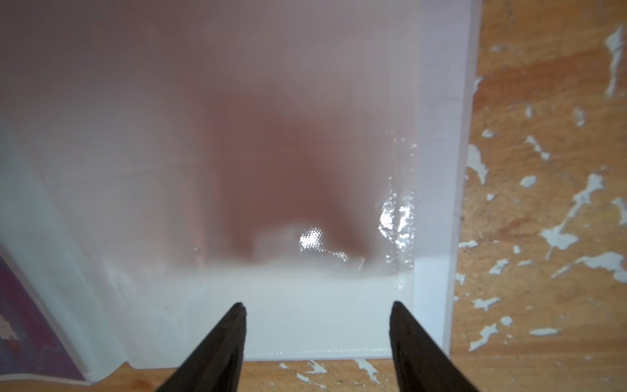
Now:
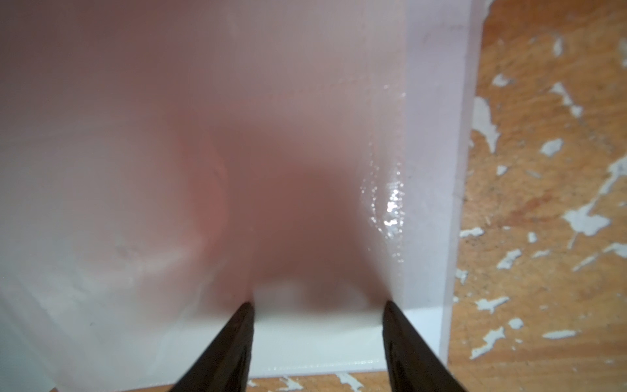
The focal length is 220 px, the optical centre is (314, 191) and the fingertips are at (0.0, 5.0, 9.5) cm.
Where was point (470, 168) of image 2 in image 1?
[466, 195]
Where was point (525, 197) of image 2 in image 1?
[509, 218]
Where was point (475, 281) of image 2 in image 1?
[471, 284]
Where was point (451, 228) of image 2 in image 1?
[452, 241]
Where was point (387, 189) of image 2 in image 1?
[402, 211]
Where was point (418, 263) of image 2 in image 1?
[426, 267]
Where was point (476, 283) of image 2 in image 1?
[473, 285]
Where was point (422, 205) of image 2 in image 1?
[429, 222]
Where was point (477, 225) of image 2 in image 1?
[472, 239]
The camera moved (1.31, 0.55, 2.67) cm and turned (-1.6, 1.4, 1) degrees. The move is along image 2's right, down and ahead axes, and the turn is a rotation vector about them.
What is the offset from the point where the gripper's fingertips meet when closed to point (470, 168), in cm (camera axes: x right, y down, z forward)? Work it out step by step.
In image 1: (466, 195)
Lens distortion: small
Without the rotation = (466, 195) rotated by (1.6, -1.4, -1) degrees = (458, 186)
Disparity in y = 186 - 168 = 18 px
Pixels from centre = 186 - 191 = -5 px
Depth = (focal length * move down - pixels from centre * move ahead) / disparity = (220 * 0.55 - (-5) * 2.67) / 18 = (121 - (-13.35)) / 18 = 134.35 / 18 = 7.5 cm
Right of the camera = (x - centre x) * depth / focal length = (470 - 314) * 7.5 / 220 = 5.3 cm
Down from the camera = (y - centre y) * depth / focal length = (168 - 191) * 7.5 / 220 = -0.8 cm
From the fingertips = (right, down, depth) - fingertips = (5.3, -0.8, 7.5) - (0.0, 5.0, 9.5) = (5.3, -5.8, -2.0) cm
Would closing now pinch that exact spot? no
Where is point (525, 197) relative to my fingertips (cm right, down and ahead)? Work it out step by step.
In image 1: (509, 218)
Lens distortion: small
Without the rotation = (509, 218) rotated by (1.6, -1.4, -1) degrees = (499, 208)
Disparity in x = 499 - 525 = -26 px
Pixels from centre = 499 - 314 = 185 px
Depth = (focal length * move right - pixels from centre * move ahead) / disparity = (220 * 1.31 - 185 * 2.67) / (-26) = (288.2 - 493.95) / (-26) = -205.75 / (-26) = 7.9 cm
Right of the camera = (x - centre x) * depth / focal length = (525 - 314) * 7.9 / 220 = 7.6 cm
Down from the camera = (y - centre y) * depth / focal length = (197 - 191) * 7.9 / 220 = 0.2 cm
From the fingertips = (right, down, depth) - fingertips = (7.6, 0.2, 7.9) - (0.0, 5.0, 9.5) = (7.6, -4.8, -1.6) cm
Would closing now pinch that exact spot? no
